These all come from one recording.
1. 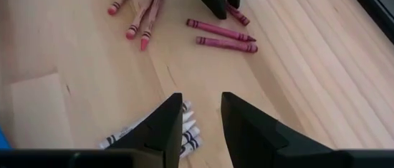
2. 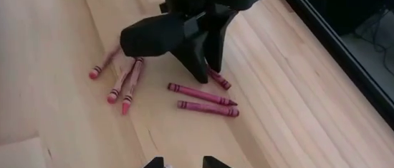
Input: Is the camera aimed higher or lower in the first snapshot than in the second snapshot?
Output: lower
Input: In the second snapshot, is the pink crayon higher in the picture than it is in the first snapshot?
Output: no
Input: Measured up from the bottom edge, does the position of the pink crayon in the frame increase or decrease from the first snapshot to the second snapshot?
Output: decrease
